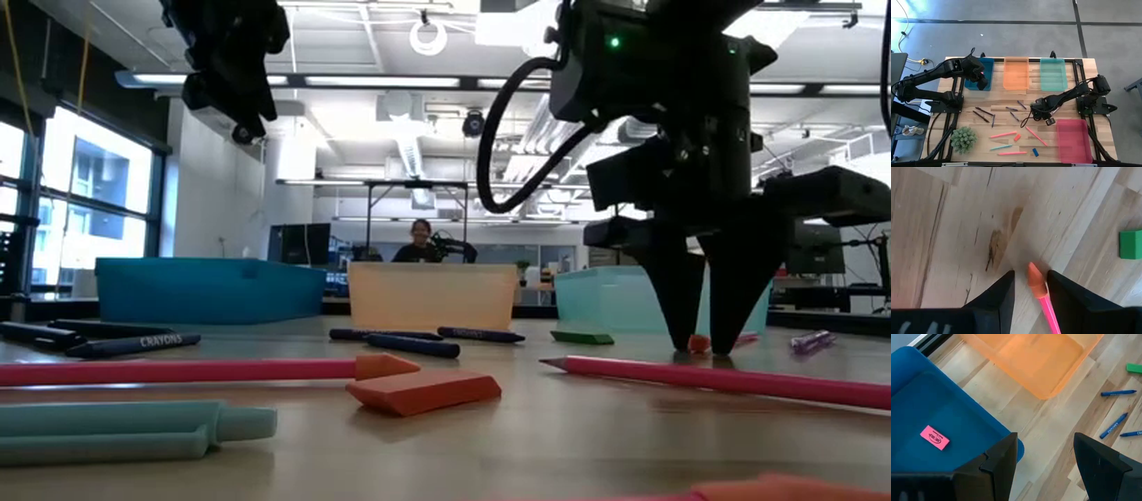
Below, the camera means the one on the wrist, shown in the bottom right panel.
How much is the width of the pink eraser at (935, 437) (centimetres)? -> Looks like 2.2 centimetres.
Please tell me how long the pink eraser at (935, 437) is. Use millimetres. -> It's 50 millimetres long.
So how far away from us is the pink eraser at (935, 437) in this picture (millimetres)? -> The pink eraser at (935, 437) sits about 283 millimetres away.
